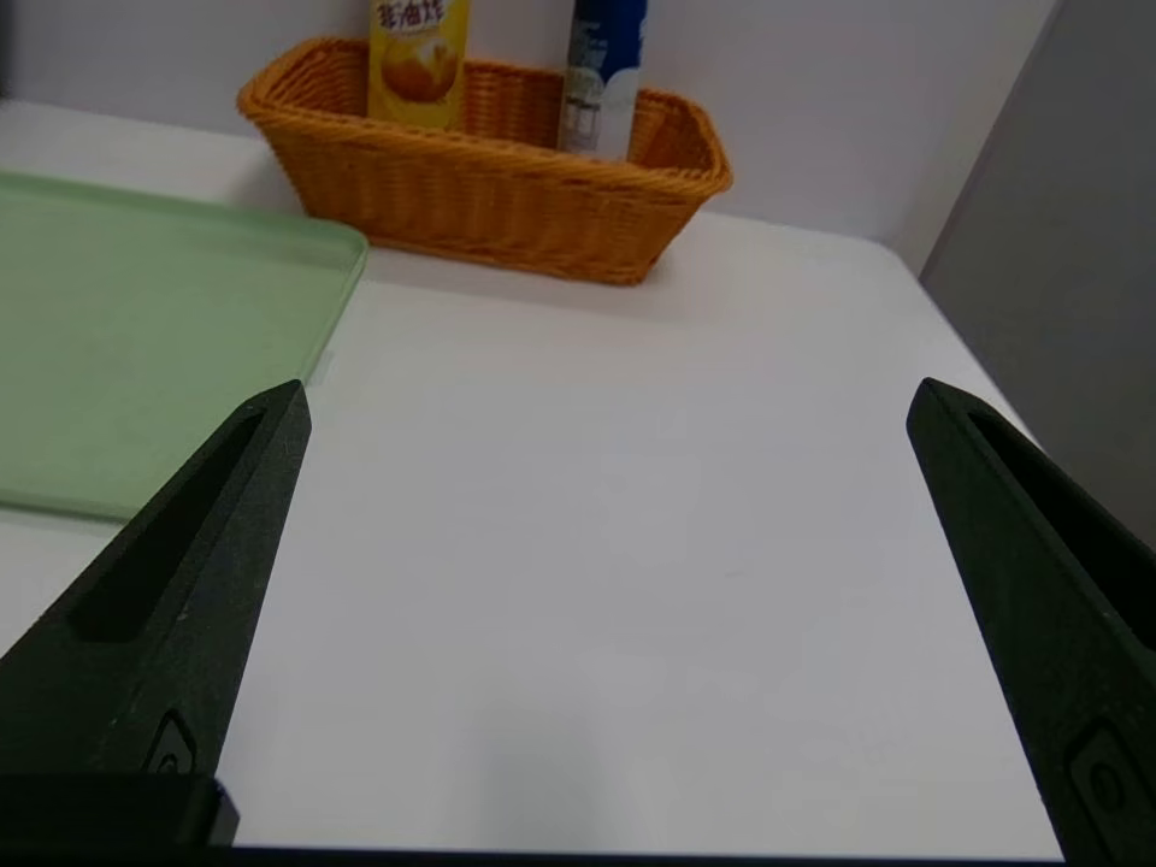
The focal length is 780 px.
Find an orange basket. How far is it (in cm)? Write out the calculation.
Position in the image: (470, 194)
Endpoints: (250, 121), (706, 200)
Apparent size = sqrt((706 - 250)**2 + (200 - 121)**2) = 463 px
Real size ~ 25.8 cm
Depth = focal length * real size / apparent size = 780 * 25.8 / 463 = 43.5 cm
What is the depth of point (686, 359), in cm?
45.7
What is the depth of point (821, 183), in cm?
63.1
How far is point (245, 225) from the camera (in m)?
0.49
